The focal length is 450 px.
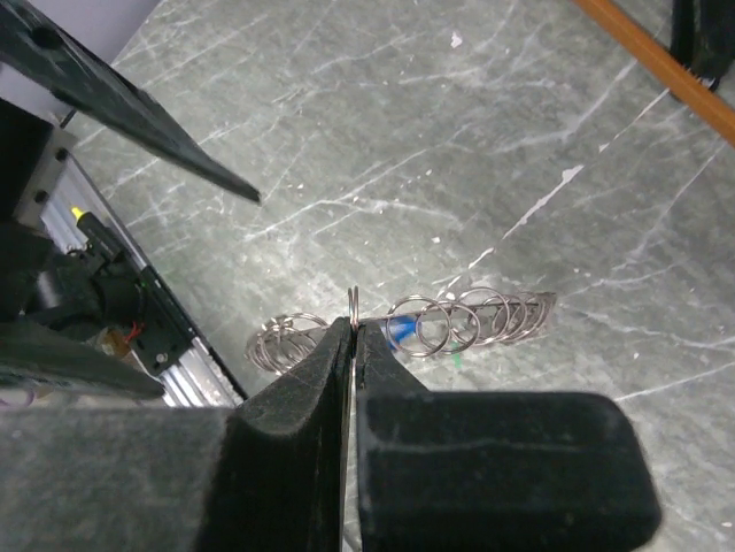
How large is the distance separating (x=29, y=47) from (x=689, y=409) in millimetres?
507

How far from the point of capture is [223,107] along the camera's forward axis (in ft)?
1.763

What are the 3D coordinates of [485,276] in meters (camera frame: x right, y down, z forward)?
(0.109, 0.004, 0.451)

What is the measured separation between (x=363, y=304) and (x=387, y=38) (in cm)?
28.5

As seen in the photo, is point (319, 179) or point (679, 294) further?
point (319, 179)

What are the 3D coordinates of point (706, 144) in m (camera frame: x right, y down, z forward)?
(0.294, -0.114, 0.397)

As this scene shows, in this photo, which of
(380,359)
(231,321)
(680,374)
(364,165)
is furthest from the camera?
(231,321)

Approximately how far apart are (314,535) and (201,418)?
47 mm

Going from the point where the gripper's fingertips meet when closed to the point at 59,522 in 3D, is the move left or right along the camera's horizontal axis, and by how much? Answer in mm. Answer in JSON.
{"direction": "left", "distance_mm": 18}

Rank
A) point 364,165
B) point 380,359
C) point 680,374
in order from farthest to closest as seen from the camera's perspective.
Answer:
point 364,165, point 680,374, point 380,359

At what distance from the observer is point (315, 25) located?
0.504 meters

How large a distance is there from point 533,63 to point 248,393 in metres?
0.468

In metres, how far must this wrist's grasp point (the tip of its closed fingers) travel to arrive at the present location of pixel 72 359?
0.116

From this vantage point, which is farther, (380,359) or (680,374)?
(680,374)

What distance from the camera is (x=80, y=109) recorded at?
14.9 centimetres

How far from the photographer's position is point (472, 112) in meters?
0.455

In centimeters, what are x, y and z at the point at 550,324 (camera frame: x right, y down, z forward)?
(16.8, 5.0, 43.5)

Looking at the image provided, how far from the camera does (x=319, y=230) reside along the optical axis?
50.2cm

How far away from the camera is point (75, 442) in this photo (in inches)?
1.29

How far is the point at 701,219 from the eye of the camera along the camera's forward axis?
39.8cm

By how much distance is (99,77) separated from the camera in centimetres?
14.8

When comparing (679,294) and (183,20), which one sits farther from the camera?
(183,20)

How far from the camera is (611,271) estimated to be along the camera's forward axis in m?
0.419

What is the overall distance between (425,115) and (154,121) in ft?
1.157

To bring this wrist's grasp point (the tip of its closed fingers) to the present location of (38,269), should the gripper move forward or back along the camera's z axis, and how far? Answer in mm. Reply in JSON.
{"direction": "forward", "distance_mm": 46}

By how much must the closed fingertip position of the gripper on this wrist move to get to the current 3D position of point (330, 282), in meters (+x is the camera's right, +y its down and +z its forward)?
(-0.047, -0.006, 0.349)

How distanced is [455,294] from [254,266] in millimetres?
233
